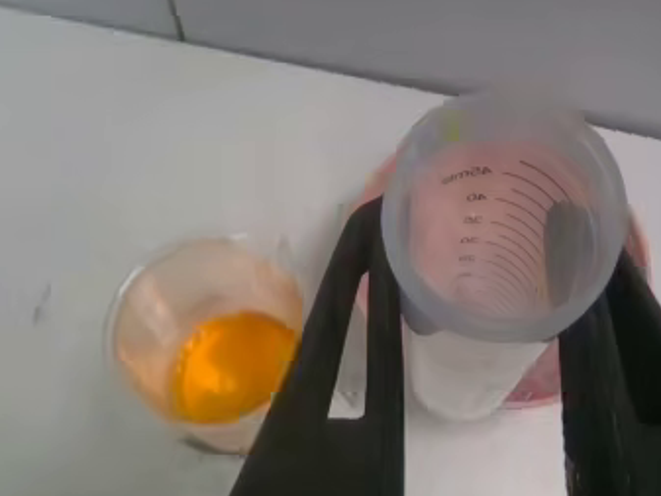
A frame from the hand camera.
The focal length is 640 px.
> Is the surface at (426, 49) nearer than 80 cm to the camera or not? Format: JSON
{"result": true}
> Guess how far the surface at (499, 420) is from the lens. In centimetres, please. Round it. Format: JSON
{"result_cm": 34}
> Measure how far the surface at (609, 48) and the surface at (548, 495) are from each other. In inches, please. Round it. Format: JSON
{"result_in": 10}
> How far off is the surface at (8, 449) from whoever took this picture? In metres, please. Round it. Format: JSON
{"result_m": 0.34}
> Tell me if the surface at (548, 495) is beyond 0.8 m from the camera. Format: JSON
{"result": false}
